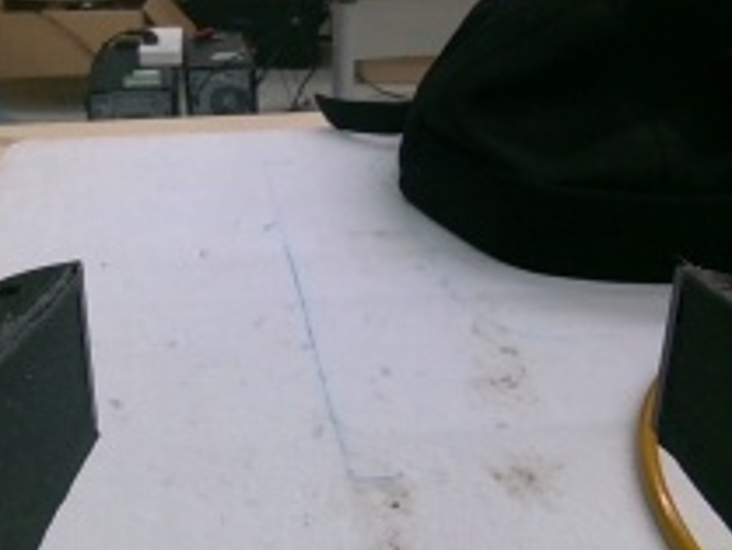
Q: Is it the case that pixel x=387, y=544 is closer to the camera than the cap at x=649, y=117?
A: yes
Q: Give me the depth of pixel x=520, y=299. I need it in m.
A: approx. 0.281 metres
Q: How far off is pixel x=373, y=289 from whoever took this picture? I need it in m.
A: approx. 0.283 metres
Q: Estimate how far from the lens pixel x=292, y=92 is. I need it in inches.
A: approx. 104.6 inches
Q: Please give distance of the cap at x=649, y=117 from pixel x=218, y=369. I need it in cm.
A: approx. 18.3 centimetres
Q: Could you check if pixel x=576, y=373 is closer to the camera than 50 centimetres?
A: yes
